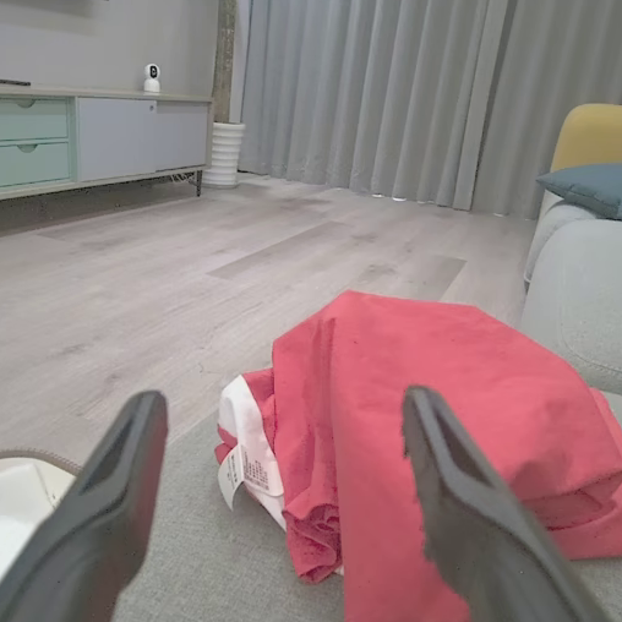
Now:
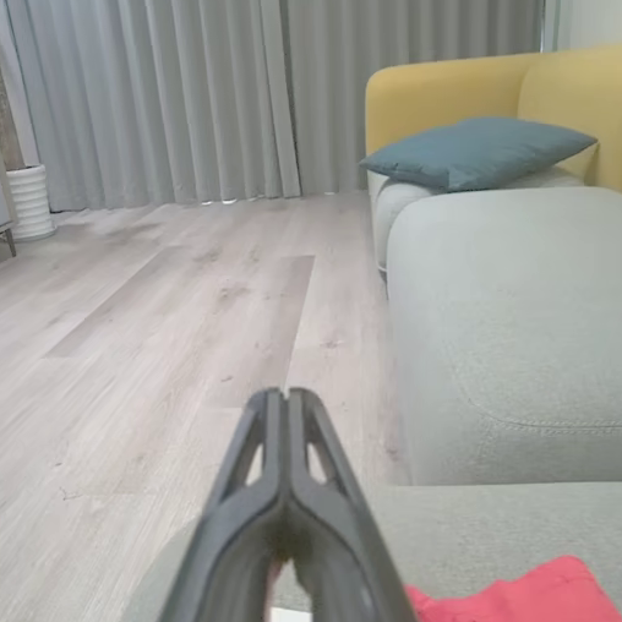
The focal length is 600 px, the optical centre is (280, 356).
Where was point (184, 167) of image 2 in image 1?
[366, 157]
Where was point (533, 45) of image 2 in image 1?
out of view
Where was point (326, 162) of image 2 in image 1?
[504, 184]
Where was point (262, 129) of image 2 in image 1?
[451, 138]
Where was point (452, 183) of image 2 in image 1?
[621, 212]
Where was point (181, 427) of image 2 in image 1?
hidden
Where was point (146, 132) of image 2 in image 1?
[342, 117]
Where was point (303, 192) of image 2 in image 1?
[472, 207]
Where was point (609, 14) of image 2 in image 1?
out of view
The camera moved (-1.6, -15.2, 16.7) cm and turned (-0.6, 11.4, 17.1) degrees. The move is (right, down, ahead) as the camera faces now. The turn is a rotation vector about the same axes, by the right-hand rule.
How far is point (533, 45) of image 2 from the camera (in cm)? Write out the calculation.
Match in image 1: out of view, so can't triangulate
Depth ≈ 323.5 cm
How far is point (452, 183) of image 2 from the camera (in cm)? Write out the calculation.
Match in image 1: (621, 212)
Lens distortion: small
With the camera's turn undone = (621, 212) rotated by (0.6, -11.4, -17.1) degrees = (428, 147)
Disparity in y = 147 - 183 = -36 px
Pixels from centre = 147 - 356 = -209 px
Depth = (focal length × move down - pixels from centre × move ahead) / disparity = (600 × (-15.2) - (-209) × 16.7) / (-36) = (-9120 - (-3490.3)) / (-36) = -5629.7 / (-36) = 156.4 cm
